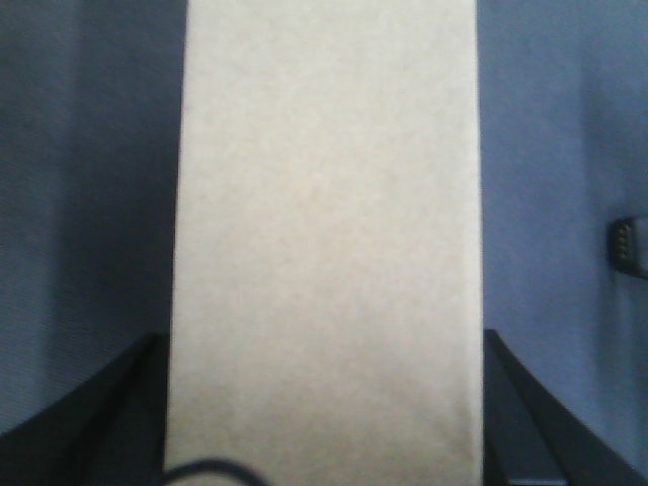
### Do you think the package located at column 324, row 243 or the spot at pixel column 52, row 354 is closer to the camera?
package located at column 324, row 243

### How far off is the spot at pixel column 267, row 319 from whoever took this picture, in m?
0.081

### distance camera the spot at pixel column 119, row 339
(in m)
0.242

